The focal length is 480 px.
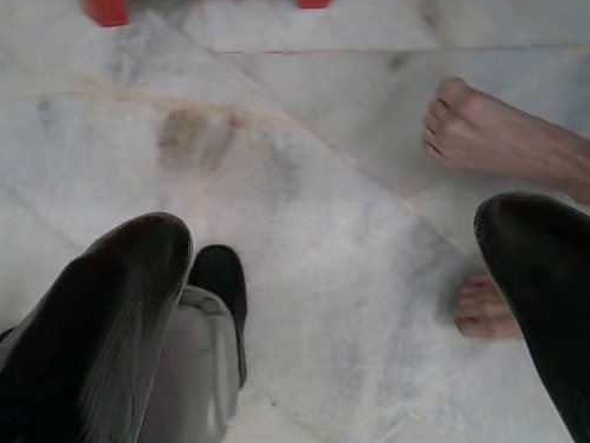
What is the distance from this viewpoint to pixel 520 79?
68.8 cm

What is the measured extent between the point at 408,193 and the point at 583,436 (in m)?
0.60

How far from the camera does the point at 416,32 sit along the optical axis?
674 mm

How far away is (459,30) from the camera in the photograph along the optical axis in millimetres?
680

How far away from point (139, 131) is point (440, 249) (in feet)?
1.44

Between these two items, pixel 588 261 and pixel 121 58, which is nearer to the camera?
pixel 588 261

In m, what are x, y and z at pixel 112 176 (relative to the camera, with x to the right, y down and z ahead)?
(-0.249, -0.061, 0.644)

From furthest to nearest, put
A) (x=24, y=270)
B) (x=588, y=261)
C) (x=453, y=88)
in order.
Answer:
(x=24, y=270) → (x=453, y=88) → (x=588, y=261)

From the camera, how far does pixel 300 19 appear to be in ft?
2.18

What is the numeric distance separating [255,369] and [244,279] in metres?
0.12

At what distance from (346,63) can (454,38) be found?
0.505ft

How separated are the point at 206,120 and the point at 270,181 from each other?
0.12m

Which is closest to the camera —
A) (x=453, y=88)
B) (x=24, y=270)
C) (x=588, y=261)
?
(x=588, y=261)

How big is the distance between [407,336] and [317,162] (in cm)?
26.2

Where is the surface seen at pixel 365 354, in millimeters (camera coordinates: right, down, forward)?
(94, 178, 648)

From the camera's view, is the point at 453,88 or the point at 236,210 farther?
the point at 236,210

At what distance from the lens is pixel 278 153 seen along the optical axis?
656 mm

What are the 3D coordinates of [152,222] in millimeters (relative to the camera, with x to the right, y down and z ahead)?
(-28, 0, 92)

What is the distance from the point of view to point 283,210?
0.65m

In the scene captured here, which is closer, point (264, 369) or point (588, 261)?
point (588, 261)

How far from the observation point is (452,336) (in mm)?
655

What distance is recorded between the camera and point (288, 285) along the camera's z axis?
2.122 ft

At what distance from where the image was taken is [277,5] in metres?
0.66
